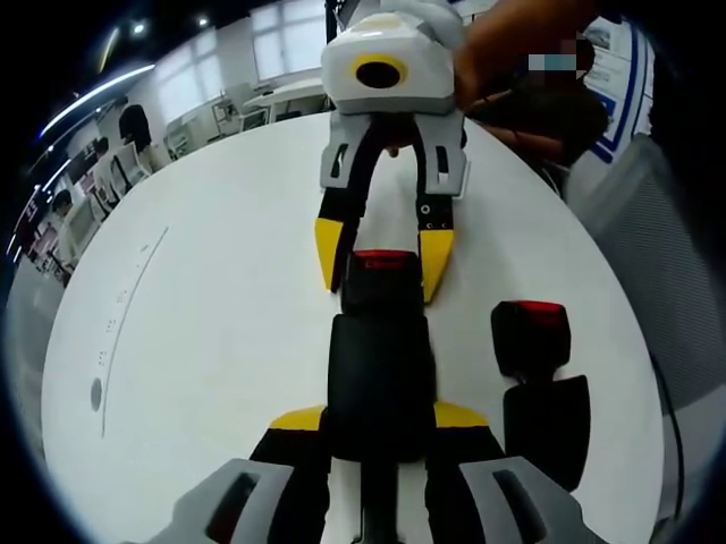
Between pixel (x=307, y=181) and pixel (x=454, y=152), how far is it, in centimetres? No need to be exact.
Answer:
19 centimetres.
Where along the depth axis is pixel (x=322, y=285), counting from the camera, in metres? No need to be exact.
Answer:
0.17 metres.
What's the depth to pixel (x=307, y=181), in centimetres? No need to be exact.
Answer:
26 centimetres.
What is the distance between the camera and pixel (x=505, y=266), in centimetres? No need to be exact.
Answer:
18 centimetres.
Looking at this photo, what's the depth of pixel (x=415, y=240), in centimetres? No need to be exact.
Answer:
19 centimetres.
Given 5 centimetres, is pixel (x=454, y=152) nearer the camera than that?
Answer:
Nope.
